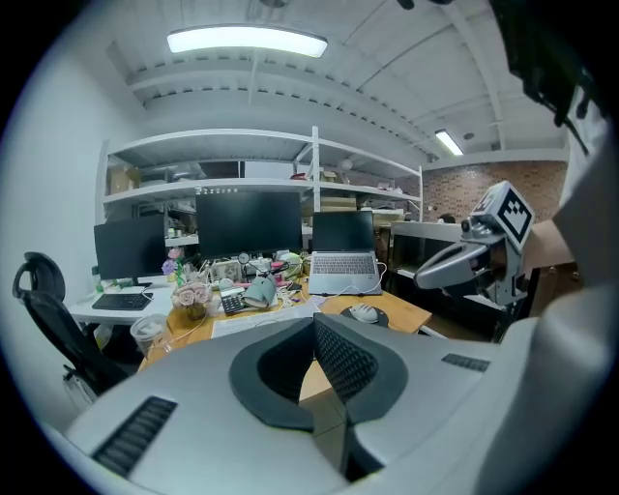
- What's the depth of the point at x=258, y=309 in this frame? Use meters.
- Approximately 0.563 meters.
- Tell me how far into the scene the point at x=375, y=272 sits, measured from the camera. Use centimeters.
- 70.0 centimeters from the camera.
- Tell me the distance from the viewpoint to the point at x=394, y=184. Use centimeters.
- 239.1 centimeters from the camera.
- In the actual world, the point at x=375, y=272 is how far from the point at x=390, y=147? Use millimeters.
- Close to 2859 millimeters.
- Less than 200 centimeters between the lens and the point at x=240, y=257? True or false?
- true
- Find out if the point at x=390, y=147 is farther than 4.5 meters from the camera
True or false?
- false
